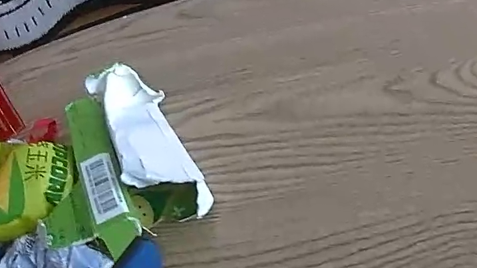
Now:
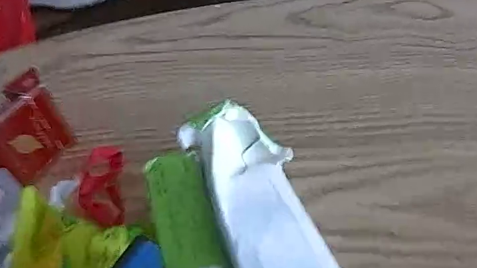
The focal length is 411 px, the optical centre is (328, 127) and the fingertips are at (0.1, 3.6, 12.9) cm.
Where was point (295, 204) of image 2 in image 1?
[160, 119]
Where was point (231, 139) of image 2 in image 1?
[121, 87]
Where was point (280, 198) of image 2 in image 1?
[151, 117]
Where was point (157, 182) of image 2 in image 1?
[73, 116]
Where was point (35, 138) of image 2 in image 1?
out of view
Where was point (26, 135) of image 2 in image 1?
out of view
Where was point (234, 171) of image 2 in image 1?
[124, 107]
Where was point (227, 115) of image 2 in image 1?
[117, 71]
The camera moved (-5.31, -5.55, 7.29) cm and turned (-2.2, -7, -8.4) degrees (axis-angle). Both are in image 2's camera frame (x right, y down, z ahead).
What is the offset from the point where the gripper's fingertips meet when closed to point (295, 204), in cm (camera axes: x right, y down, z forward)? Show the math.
Match in image 1: (160, 119)
Lens distortion: significant, but it mostly cancels in the depth
Without the rotation = (160, 119) rotated by (2.2, 7, 8.4) degrees = (220, 84)
Disparity in y = 84 − 204 = -120 px
Pixels from centre = 84 − 127 = -43 px
Depth = (focal length × move down − pixels from centre × move ahead) ÷ disparity = (411 × (-5.55) − (-43) × 7.29) ÷ (-120) = (-2281.05 − (-313.47)) ÷ (-120) = -1967.58 ÷ (-120) = 16.4 cm
Right of the camera = (x − centre x) × depth ÷ focal length = (295 − 328) × 16.4 ÷ 411 = -1.3 cm
Down from the camera = (y − centre y) × depth ÷ focal length = (204 − 127) × 16.4 ÷ 411 = 3.1 cm
Offset = (right, down, depth) − fingertips = (-1.3, 3.1, 16.4) − (0.1, 3.6, 12.9) = (-1.4, -0.5, 3.5) cm
Between the fingers? no
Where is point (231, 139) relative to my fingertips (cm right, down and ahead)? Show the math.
Match in image 1: (121, 87)
Lens distortion: too large to triangulate
Depth ≈ 16.2 cm
Right of the camera = (x − centre x) × depth ÷ focal length = (231 − 328) × 16.2 ÷ 411 = -3.8 cm
Down from the camera = (y − centre y) × depth ÷ focal length = (139 − 127) × 16.2 ÷ 411 = 0.5 cm
Offset = (right, down, depth) − fingertips = (-3.8, 0.5, 16.2) − (0.1, 3.6, 12.9) = (-3.9, -3.1, 3.3) cm
Between the fingers? no
